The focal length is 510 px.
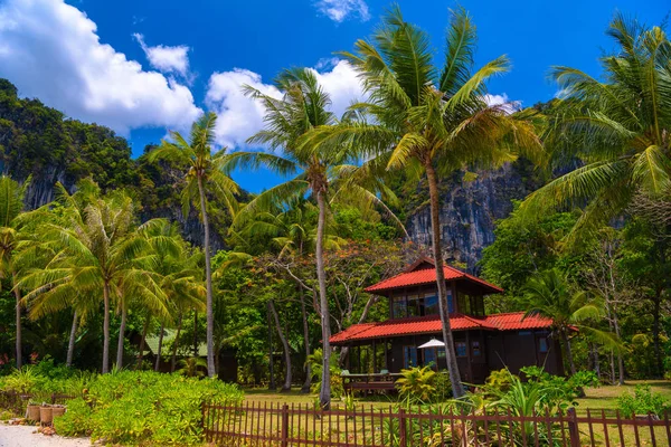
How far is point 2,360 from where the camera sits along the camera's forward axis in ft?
78.6

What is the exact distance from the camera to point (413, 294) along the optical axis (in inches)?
922

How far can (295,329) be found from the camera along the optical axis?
112 feet

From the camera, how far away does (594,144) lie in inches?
539

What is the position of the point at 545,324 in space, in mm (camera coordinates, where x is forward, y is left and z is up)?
(19969, -8180, -3948)

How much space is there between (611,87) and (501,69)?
13.3 feet

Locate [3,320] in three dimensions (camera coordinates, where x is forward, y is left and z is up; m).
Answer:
(24.36, 15.78, -4.60)

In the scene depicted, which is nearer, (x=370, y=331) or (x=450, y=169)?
(x=450, y=169)

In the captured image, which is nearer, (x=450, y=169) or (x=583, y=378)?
(x=583, y=378)

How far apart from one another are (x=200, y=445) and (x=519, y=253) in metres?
27.9

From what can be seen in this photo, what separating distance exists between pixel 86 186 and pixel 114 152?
43900 mm

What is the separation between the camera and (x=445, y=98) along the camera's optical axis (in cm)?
1409

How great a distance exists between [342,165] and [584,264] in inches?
761

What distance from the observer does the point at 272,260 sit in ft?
90.0

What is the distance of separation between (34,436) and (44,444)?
1.43 meters

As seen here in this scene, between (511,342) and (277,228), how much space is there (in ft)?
48.8

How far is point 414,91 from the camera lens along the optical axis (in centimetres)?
1396

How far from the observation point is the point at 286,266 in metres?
27.0

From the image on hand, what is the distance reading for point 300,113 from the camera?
17.0 m

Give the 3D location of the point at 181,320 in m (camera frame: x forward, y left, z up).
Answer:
(31.75, 9.54, -6.00)

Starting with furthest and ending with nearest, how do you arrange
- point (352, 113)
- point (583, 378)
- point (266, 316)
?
point (266, 316) → point (352, 113) → point (583, 378)

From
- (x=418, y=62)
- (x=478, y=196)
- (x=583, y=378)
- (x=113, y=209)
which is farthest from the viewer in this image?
(x=478, y=196)
